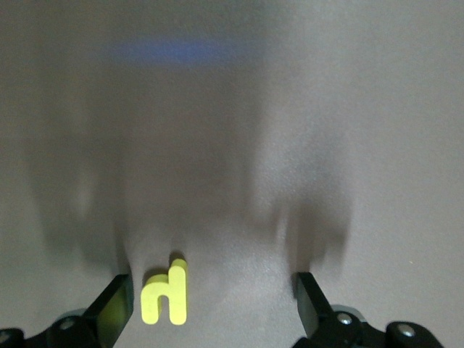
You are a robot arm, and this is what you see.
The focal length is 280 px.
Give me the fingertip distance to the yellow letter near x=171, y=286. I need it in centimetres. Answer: I estimate 3.3cm.
